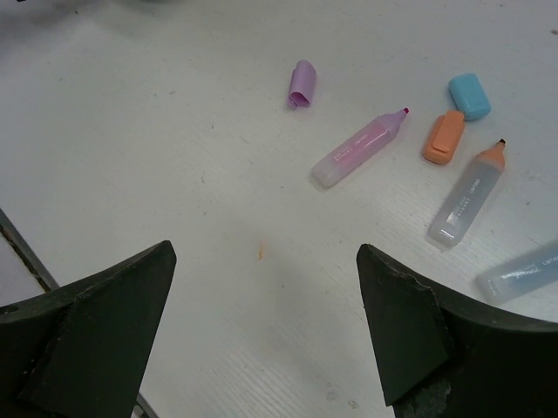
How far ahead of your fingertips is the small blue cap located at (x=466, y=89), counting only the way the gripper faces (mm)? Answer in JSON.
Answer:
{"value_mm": 186}
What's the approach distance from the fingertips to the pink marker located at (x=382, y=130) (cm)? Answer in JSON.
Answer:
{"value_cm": 16.0}
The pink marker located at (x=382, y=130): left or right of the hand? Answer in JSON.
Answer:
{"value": "right"}
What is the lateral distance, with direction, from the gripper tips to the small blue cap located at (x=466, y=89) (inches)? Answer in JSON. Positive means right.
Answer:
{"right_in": 6.5}
